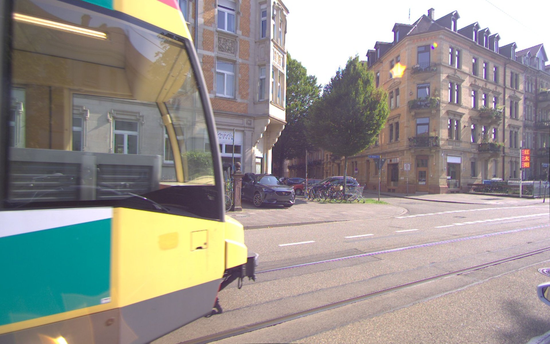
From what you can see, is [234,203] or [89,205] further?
[234,203]

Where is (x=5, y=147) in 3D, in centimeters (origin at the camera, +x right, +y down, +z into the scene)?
(-144, -13, 150)

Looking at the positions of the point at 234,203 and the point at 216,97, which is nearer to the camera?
the point at 234,203

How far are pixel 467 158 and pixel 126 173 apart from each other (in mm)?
37194

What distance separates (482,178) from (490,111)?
7.38m

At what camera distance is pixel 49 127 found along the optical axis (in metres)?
1.62

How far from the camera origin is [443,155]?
28752 mm

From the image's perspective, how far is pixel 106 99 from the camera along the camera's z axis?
5.97 feet

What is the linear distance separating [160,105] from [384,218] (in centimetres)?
997

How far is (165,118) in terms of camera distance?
4.21m

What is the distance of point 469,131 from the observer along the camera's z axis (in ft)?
105

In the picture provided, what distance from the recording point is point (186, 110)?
420cm

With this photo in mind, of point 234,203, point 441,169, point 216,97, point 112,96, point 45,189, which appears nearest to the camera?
point 45,189

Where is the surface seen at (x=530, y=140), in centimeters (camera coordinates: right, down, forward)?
(3493, -447, 3894)

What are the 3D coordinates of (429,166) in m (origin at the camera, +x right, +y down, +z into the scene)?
(15.24, -0.69, 28.26)

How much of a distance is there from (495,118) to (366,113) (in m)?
27.6

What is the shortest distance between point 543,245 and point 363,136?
10.8m

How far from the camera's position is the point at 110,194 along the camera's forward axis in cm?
183

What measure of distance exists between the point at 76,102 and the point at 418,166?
31.4 metres

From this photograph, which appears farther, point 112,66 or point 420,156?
point 420,156

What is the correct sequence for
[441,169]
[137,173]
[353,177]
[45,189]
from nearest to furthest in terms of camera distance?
[45,189]
[137,173]
[441,169]
[353,177]

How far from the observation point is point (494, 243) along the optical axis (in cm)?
691

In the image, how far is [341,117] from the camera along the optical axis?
16.7 meters
